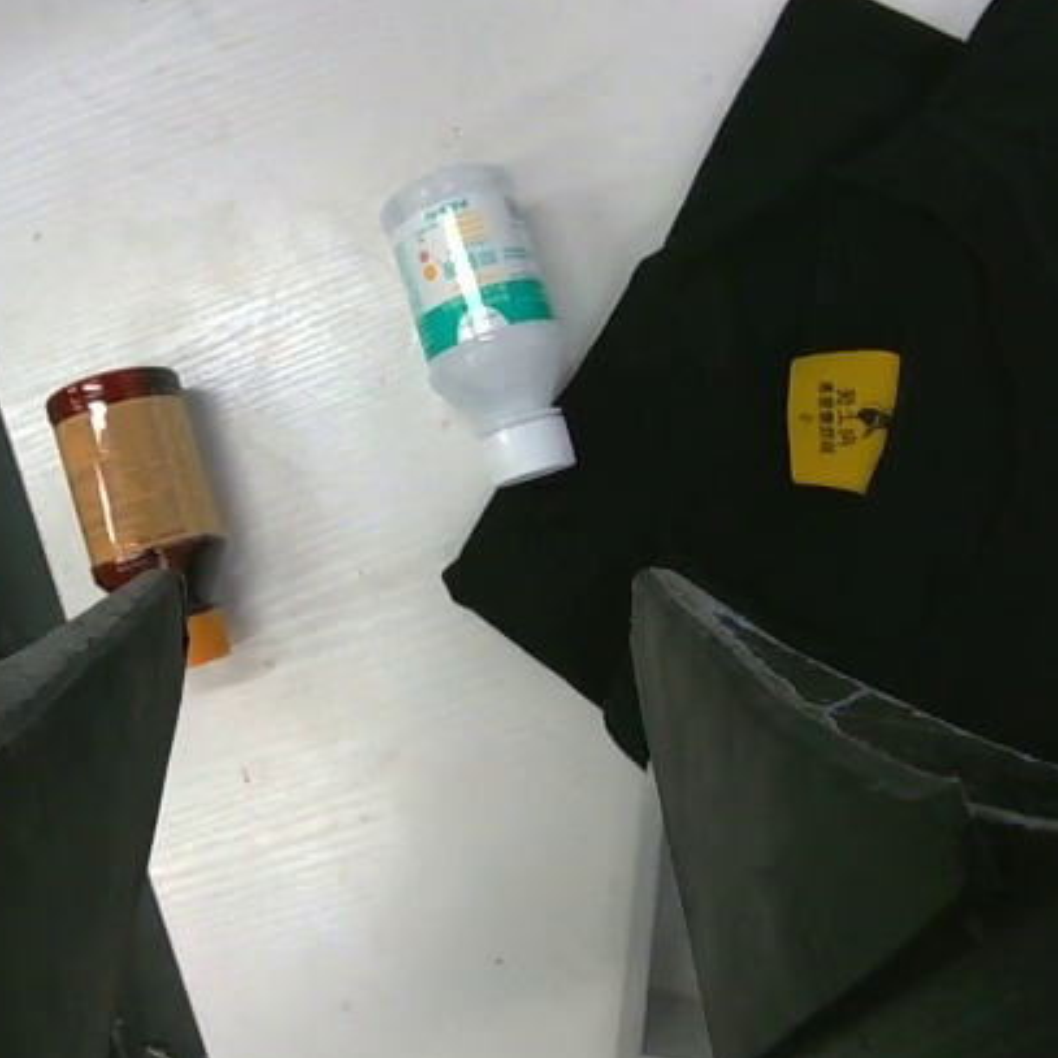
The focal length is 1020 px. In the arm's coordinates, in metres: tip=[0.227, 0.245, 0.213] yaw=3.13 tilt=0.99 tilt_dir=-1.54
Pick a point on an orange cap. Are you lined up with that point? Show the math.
Orange cap: pixel (209, 638)
Where the gripper would land if it went straight down: (452, 581)
Gap right in the image ≈ -0.079 m
Gap up in the image ≈ -0.019 m
Image right, in the arm's axes = (cos(yaw), sin(yaw)) = (cos(3.13), sin(3.13)) = (-1.000, 0.012)
Image up, in the arm's axes = (-sin(yaw), cos(yaw)) = (-0.012, -1.000)
Move = gap right × image right + gap up × image up = -0.079 × (-1.000, 0.012) + (-0.019) × (-0.012, -1.000) = (0.079, 0.018) m
New position = tip + move = (0.227, 0.245) + (0.079, 0.018) = (0.306, 0.263) m
Length of the move = √(0.079² + 0.018²) = 0.081 m
Lined up (within 0.02 m)? 0.081 ≥ 0.02, so no
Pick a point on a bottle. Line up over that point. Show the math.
Bottle: pixel (492, 347)
Where the gripper would land if it went straight down: (452, 581)
Gap right in the image ≈ 0.014 m
Gap up in the image ≈ 0.071 m
Image right, in the arm's axes = (cos(yaw), sin(yaw)) = (cos(3.13), sin(3.13)) = (-1.000, 0.012)
Image up, in the arm's axes = (-sin(yaw), cos(yaw)) = (-0.012, -1.000)
Move = gap right × image right + gap up × image up = 0.014 × (-1.000, 0.012) + 0.071 × (-0.012, -1.000) = (-0.015, -0.071) m
New position = tip + move = (0.227, 0.245) + (-0.015, -0.071) = (0.212, 0.174) m
Length of the move = √((-0.015)² + (-0.071)²) = 0.073 m
Lined up before moving (within 0.02 m)? 0.073 ≥ 0.02, so no
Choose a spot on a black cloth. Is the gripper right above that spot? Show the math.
Black cloth: pixel (996, 209)
Where the gripper would land if it went straight down: (452, 581)
Gap right in the image ≈ 0.171 m
Gap up in the image ≈ 0.114 m
Image right, in the arm's axes = (cos(yaw), sin(yaw)) = (cos(3.13), sin(3.13)) = (-1.000, 0.012)
Image up, in the arm's axes = (-sin(yaw), cos(yaw)) = (-0.012, -1.000)
Move = gap right × image right + gap up × image up = 0.171 × (-1.000, 0.012) + 0.114 × (-0.012, -1.000) = (-0.172, -0.112) m
New position = tip + move = (0.227, 0.245) + (-0.172, -0.112) = (0.055, 0.133) m
Length of the move = √((-0.172)² + (-0.112)²) = 0.205 m
Lined up (within 0.02 m)? 0.205 ≥ 0.02, so no
